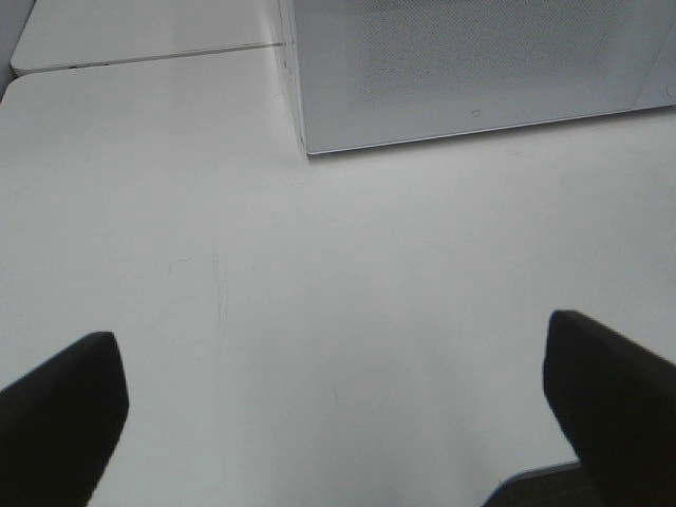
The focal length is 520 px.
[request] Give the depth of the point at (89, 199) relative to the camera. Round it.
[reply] 0.52 metres.
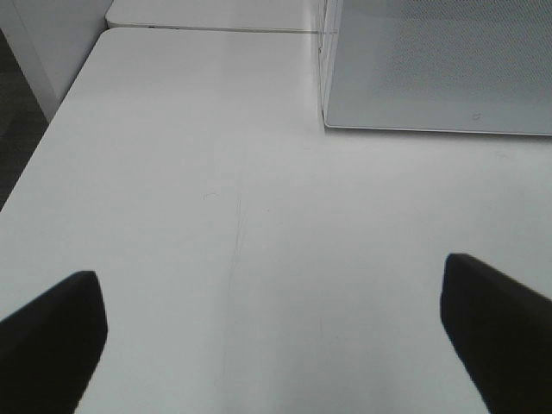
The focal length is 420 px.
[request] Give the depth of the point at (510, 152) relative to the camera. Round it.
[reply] 0.52 metres.
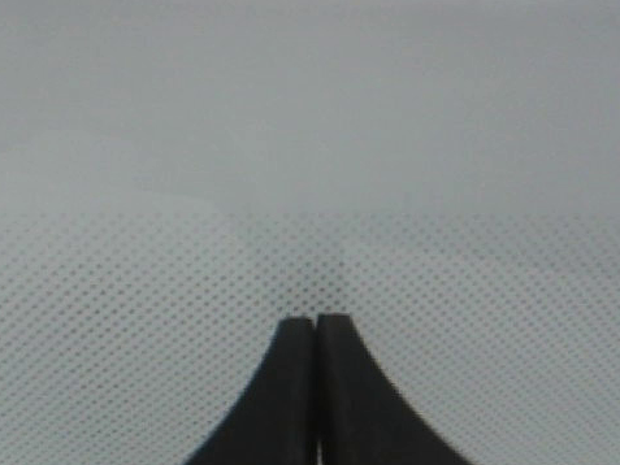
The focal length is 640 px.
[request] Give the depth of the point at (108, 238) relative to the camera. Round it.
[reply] 0.15 metres.
